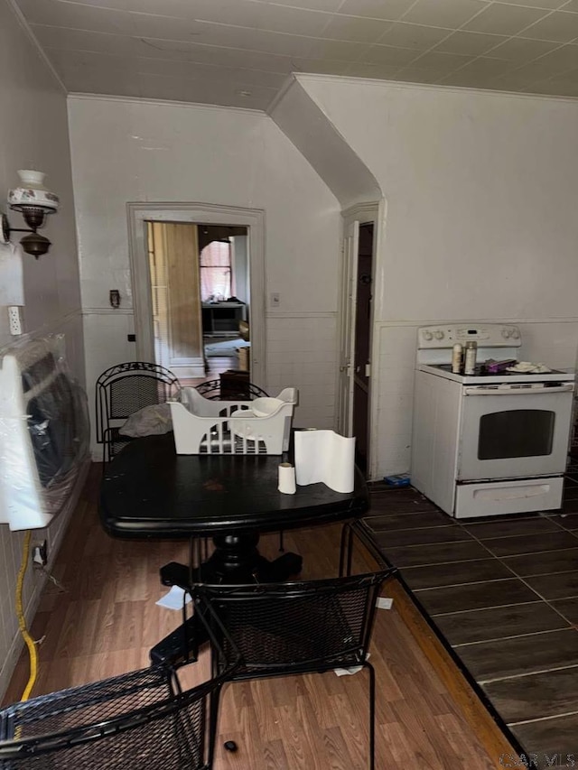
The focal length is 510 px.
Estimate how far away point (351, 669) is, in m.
1.944
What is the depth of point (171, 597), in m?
2.383
